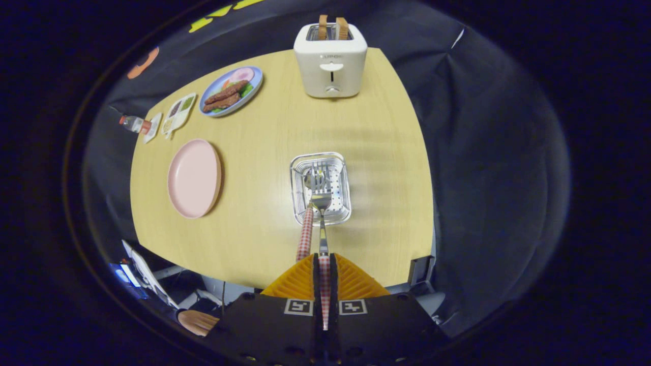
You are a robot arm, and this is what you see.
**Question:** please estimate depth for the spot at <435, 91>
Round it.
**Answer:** Close to 54cm.

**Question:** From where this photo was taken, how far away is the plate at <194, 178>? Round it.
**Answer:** It's about 31cm away.

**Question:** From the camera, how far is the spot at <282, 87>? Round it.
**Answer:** The depth is 34cm.

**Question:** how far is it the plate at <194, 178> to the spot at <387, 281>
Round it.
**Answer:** 55cm or so.

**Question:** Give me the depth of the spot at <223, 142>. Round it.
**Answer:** Estimated at 32cm.

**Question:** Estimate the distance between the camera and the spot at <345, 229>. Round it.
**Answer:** It's 31cm away.

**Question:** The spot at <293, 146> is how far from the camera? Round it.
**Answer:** The spot at <293, 146> sits about 33cm away.

